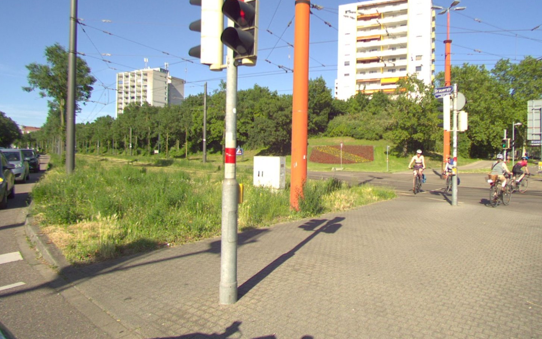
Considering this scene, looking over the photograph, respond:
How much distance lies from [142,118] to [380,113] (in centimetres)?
3865

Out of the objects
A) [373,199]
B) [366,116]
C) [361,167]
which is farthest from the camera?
[366,116]

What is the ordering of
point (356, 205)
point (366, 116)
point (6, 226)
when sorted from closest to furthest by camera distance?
point (6, 226)
point (356, 205)
point (366, 116)

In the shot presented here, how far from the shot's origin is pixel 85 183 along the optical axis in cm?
1118

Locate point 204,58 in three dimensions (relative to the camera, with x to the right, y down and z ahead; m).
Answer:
(-0.66, -1.09, 3.78)

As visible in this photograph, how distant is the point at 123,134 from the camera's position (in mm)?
75940

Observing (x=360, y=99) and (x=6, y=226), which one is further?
(x=360, y=99)

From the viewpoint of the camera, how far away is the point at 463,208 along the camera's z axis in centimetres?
1037

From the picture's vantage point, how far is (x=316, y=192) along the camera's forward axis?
9.48 meters

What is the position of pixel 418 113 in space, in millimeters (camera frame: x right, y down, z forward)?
(19553, -7186, 48093)

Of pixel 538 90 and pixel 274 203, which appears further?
pixel 538 90

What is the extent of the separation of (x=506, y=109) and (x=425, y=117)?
29.9 meters

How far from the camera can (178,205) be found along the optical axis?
9.34m

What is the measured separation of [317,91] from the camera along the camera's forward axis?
5821cm

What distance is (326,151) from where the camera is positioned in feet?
178

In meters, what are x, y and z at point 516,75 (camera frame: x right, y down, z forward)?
(45.74, -16.99, 65.95)

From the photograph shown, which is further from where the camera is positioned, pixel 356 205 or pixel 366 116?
pixel 366 116

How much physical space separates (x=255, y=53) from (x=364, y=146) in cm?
5381

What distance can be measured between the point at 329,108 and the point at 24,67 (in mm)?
42469

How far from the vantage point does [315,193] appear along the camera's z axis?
30.8 ft

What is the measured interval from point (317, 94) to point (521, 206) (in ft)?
160

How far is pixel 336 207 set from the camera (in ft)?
34.6

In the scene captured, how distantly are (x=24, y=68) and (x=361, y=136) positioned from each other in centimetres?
4368
